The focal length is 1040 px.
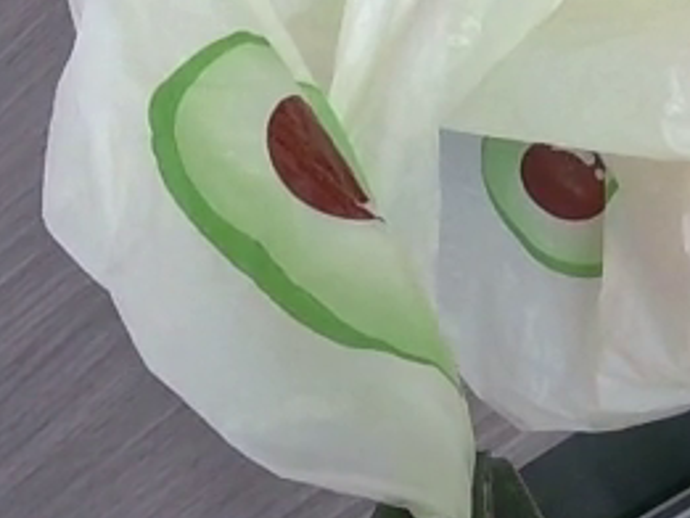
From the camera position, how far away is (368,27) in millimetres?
161

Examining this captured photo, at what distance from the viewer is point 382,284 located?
136 mm

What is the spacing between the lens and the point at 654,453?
1.092 ft

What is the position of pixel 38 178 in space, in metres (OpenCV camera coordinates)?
(-0.103, -0.027, 0.372)

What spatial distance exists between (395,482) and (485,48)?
0.277ft

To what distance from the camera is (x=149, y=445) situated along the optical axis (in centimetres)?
37.3

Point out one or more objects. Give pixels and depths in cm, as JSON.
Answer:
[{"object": "bag", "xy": [561, 46], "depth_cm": 19.2}]

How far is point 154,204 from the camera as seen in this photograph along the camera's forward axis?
0.144 metres

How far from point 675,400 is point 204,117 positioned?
0.440 feet

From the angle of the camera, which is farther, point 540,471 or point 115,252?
point 540,471

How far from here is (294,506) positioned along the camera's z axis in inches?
14.13

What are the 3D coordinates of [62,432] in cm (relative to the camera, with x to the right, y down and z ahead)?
(-10.0, 6.2, 38.2)

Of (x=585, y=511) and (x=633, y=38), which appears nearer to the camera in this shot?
(x=633, y=38)

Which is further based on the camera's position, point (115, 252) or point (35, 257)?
point (35, 257)

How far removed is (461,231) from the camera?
25.4 cm

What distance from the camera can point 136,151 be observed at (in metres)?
0.148

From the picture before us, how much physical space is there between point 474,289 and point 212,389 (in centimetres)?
13.2
